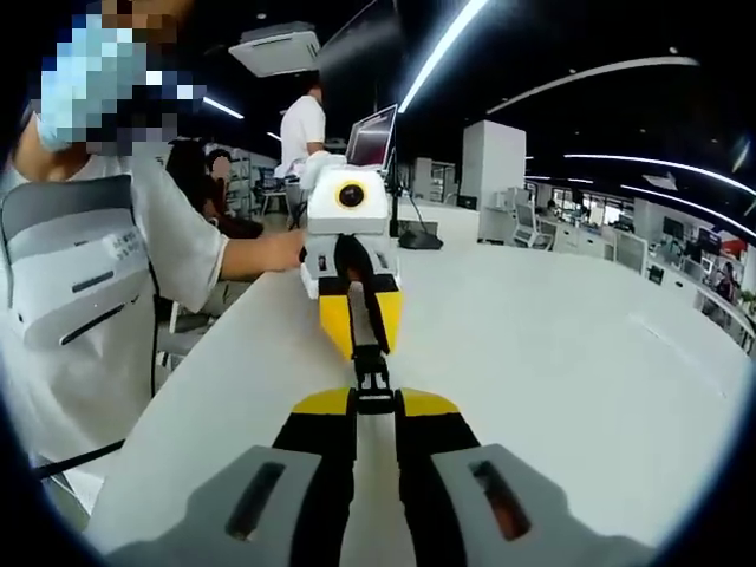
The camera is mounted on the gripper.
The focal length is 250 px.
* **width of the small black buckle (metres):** 0.018
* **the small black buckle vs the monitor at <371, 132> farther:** monitor
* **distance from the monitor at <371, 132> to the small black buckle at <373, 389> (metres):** 0.930
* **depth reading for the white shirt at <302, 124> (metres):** 0.911
